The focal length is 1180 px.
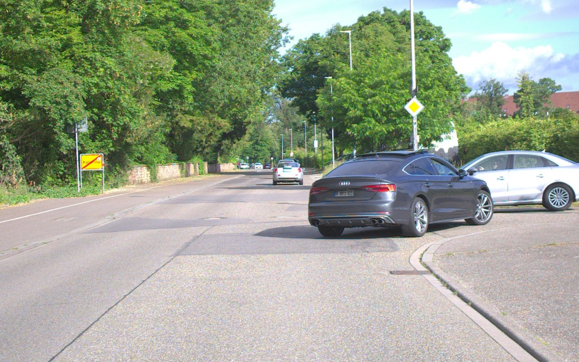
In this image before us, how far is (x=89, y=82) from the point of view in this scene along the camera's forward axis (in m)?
49.1

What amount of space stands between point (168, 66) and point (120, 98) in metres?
13.5

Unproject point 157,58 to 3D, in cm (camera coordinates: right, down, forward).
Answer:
(-632, -583, 5684)

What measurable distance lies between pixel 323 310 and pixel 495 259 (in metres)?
5.01

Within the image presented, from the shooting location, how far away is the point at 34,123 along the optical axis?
160ft

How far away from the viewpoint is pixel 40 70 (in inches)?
1876

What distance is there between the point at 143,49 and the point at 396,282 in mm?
43892

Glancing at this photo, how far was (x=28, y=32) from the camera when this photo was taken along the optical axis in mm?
48609

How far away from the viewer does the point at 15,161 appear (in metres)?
45.9

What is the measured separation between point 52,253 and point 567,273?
10.1 metres

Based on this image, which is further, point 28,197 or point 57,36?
point 57,36

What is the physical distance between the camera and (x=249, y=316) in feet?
36.6

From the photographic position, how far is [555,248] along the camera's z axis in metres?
16.8

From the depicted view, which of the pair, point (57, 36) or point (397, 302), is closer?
point (397, 302)

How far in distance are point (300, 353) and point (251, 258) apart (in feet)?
25.8

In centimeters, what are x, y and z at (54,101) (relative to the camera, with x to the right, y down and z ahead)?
(-903, -305, 4551)

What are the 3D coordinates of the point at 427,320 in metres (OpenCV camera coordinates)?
(1.27, 1.28, 10.94)

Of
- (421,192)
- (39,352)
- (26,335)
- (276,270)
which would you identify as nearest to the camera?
(39,352)

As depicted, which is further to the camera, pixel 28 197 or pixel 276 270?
pixel 28 197

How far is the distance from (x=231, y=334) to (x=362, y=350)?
4.51 feet

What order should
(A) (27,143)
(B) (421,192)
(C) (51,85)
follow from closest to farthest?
(B) (421,192) < (C) (51,85) < (A) (27,143)

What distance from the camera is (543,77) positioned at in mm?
32005

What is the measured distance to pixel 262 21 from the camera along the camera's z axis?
79014 mm
